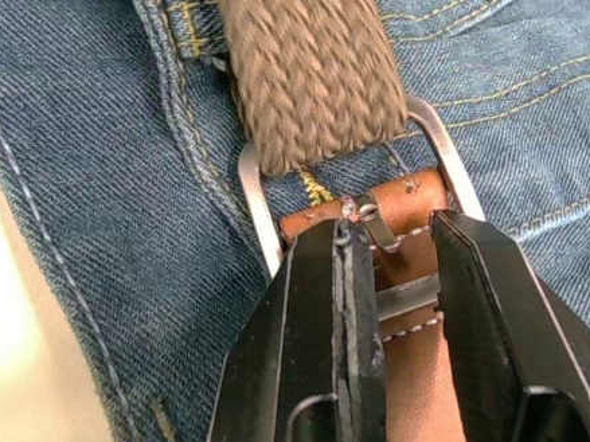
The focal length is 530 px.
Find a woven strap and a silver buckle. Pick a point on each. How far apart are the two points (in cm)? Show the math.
Woven strap: at (313, 66), depth ≈ 10.5 cm
Silver buckle: at (424, 114), depth ≈ 12.0 cm
Offset in the image plane ≈ 2.5 cm
Depth offset = 12.0 - 10.5 = 1.5 cm
Distance = √(offset in the image plane² + depth offset²) = √(2.5² + 1.5²) = 2.9 cm
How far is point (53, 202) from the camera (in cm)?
10.0
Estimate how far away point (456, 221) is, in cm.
9.2
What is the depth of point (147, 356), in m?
0.097
